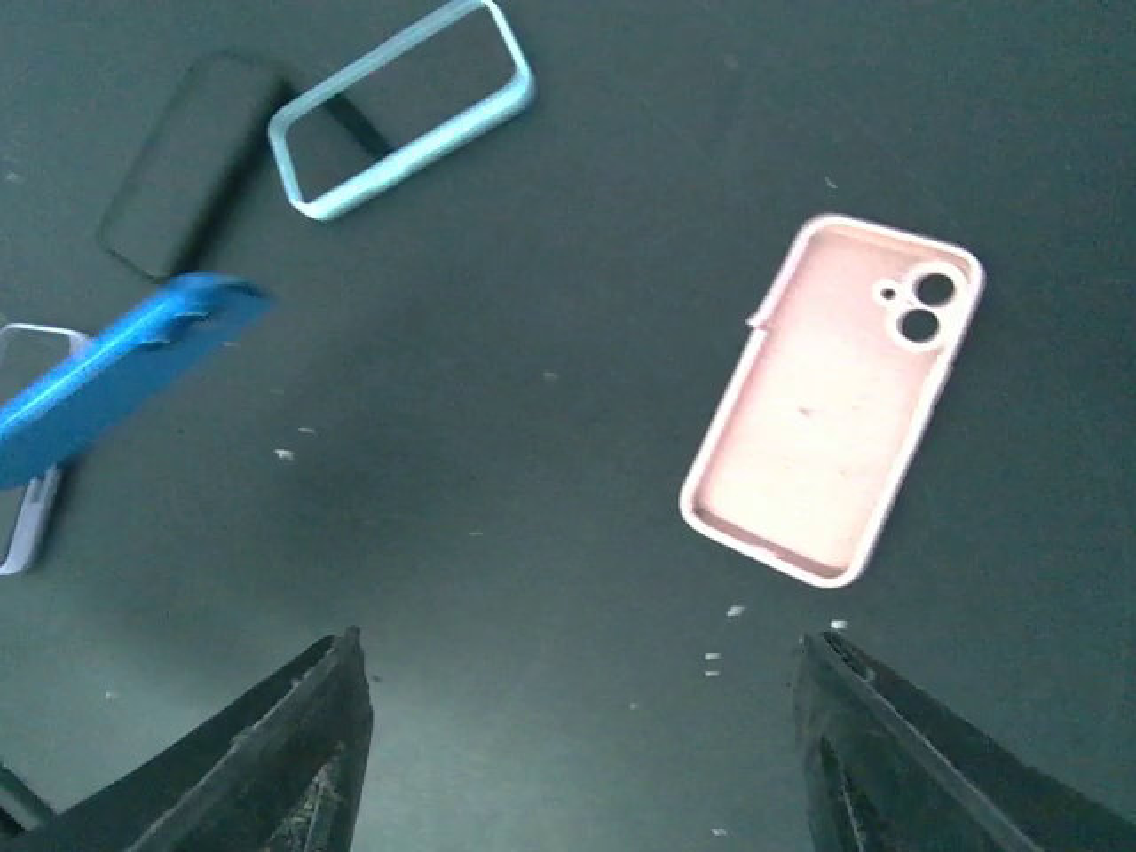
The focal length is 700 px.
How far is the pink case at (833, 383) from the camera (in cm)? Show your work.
True size ≈ 15.2 cm
Edges: (760, 560), (897, 231)
Size in the image = √((897 - 760)² + (560 - 231)²) = 356 px
Depth = focal length × true size / size in the image = 700 × 15.2 / 356 = 29.9 cm
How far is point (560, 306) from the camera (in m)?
0.344
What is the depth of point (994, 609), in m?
0.262
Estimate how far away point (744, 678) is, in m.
0.283
